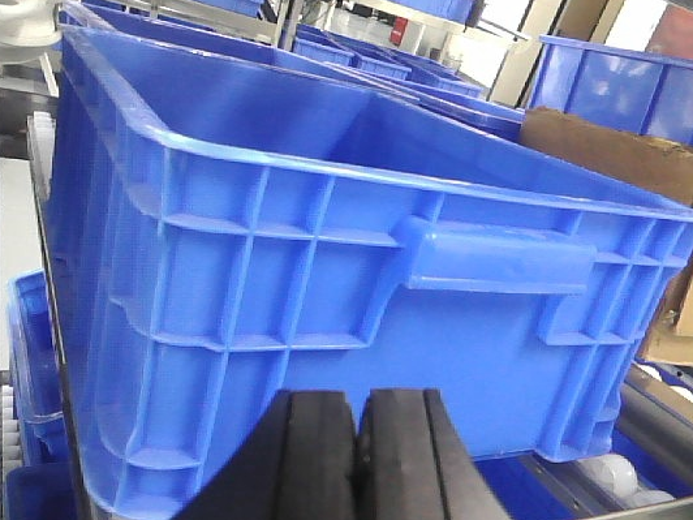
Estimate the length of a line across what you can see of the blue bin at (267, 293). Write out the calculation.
Physical size ≈ 38.8 cm
Endpoints: (53, 263), (636, 347)
Size in pixels = sqrt((636 - 53)^2 + (347 - 263)^2) = 589 px
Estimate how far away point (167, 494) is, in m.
0.28
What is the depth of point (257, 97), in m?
0.64
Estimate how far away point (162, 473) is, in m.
0.27
